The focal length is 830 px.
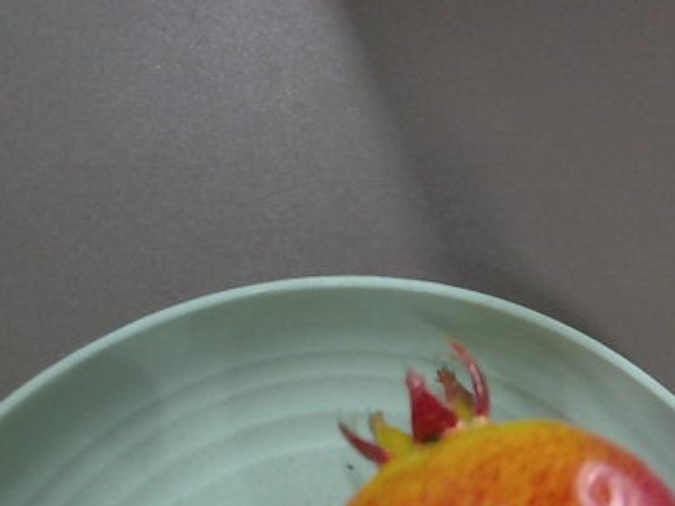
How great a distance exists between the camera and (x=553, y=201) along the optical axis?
0.224 m

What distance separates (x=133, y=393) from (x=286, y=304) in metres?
0.041

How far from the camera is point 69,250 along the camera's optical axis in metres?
0.218

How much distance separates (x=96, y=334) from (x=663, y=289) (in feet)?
0.494

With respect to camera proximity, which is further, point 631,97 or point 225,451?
point 631,97

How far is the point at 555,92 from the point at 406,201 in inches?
2.11

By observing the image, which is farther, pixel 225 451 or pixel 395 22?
pixel 395 22

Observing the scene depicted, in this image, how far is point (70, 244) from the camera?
0.716ft

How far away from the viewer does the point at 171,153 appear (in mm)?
222

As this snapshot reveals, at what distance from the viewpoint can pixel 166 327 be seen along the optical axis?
0.194 metres

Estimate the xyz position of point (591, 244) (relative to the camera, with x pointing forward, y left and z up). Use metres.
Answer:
(0.223, -0.070, 0.002)

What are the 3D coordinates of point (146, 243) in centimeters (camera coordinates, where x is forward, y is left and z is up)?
(21.9, 4.9, 0.3)

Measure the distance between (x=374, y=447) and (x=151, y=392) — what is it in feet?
0.180

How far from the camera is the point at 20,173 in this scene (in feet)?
0.723

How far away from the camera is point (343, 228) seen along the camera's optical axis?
221mm

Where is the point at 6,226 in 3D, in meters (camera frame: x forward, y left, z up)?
(0.218, 0.083, 0.007)

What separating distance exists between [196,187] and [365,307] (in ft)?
0.186

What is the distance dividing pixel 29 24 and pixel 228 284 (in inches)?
3.42

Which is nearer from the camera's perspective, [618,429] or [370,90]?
[618,429]

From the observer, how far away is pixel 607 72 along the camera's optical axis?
23.0cm

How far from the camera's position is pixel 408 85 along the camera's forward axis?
0.228 meters
